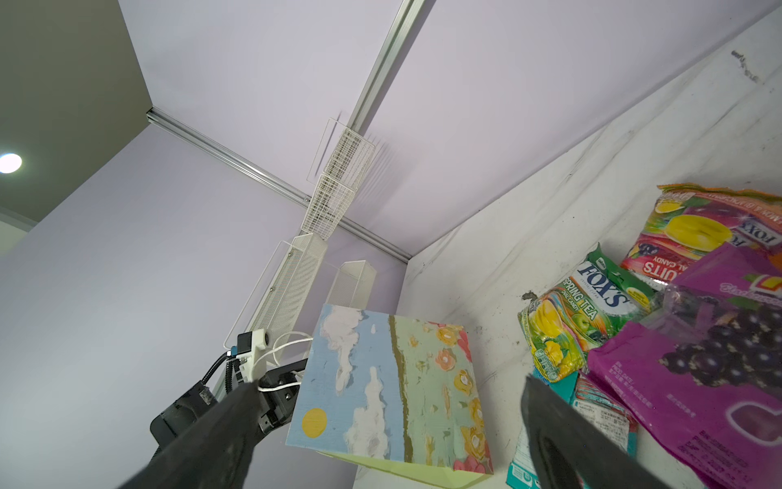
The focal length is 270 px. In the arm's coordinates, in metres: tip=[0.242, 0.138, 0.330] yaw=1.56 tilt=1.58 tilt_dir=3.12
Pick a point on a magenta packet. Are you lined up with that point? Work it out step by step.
Magenta packet: pixel (693, 371)
Going straight down, the gripper lands: below the picture
Error right in the picture ≈ 0.044 m
Error up in the picture ≈ 0.078 m
Picture right, in the arm's axes = (cos(yaw), sin(yaw)) = (cos(1.56), sin(1.56)) = (0.011, 1.000)
Picture up, in the arm's axes = (-sin(yaw), cos(yaw)) = (-1.000, 0.011)
Move = error right × picture right + error up × picture up = 0.044 × (0.011, 1.000) + 0.078 × (-1.000, 0.011) = (-0.078, 0.045) m
New position = tip + move = (0.242, 0.138) + (-0.078, 0.045) = (0.164, 0.183) m
Distance to move = √((-0.078)² + 0.045²) = 0.090 m
Lined up (within 0.02 m)? 0.090 ≥ 0.02, so no
